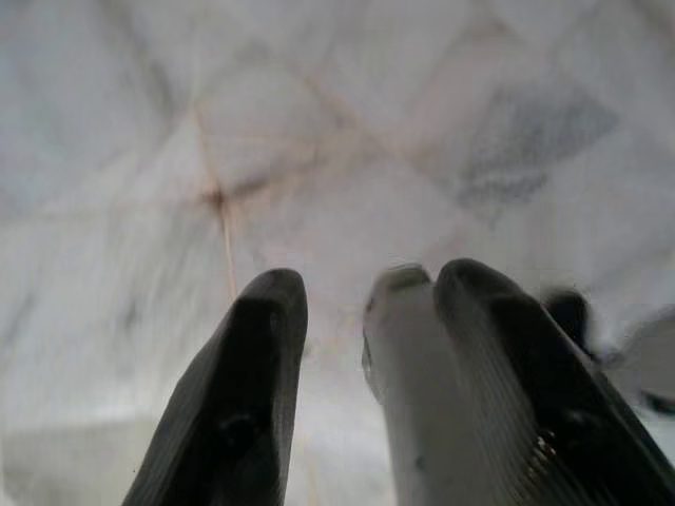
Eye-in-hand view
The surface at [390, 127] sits 0.631 m from the camera.
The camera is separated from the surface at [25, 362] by 0.632 m.
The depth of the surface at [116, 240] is 0.630 m.
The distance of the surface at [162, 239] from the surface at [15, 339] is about 0.266 m.
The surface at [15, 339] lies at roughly 0.633 m from the camera.
